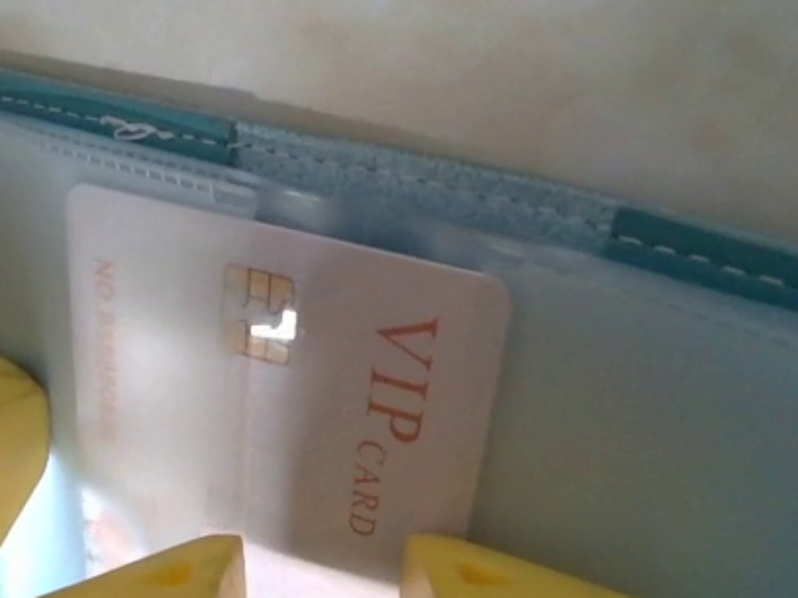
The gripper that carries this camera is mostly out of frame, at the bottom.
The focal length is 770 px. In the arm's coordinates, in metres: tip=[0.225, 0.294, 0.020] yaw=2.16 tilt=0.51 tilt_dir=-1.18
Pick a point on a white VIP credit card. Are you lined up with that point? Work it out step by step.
White VIP credit card: at (289, 385)
Spot straight below the gripper: (347, 545)
Error right in the image ≈ -0.009 m
Error up in the image ≈ 0.021 m
Image right, in the arm's axes = (cos(yaw), sin(yaw)) = (cos(2.16), sin(2.16)) = (-0.556, 0.831)
Image up, in the arm's axes = (-sin(yaw), cos(yaw)) = (-0.831, -0.556)
Move = error right * image right + error up * image up = -0.009 * (-0.556, 0.831) + 0.021 * (-0.831, -0.556) = (-0.012, -0.019) m
Target = tip + move = (0.225, 0.294) + (-0.012, -0.019) = (0.213, 0.275) m
Length of the move = sqrt((-0.012)^2 + (-0.019)^2) = 0.022 m
Lined up (within 0.02 m)? 0.022 >= 0.02, so no
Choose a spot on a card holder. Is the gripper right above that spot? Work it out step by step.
Card holder: at (716, 440)
Spot straight below the gripper: (347, 545)
Error right in the image ≈ 0.038 m
Error up in the image ≈ 0.025 m
Image right, in the arm's axes = (cos(yaw), sin(yaw)) = (cos(2.16), sin(2.16)) = (-0.556, 0.831)
Image up, in the arm's axes = (-sin(yaw), cos(yaw)) = (-0.831, -0.556)
Move = error right * image right + error up * image up = 0.038 * (-0.556, 0.831) + 0.025 * (-0.831, -0.556) = (-0.042, 0.018) m
Target = tip + move = (0.225, 0.294) + (-0.042, 0.018) = (0.183, 0.312) m
Length of the move = sqrt((-0.042)^2 + 0.018^2) = 0.046 m
Lined up (within 0.02 m)? 0.046 >= 0.02, so no
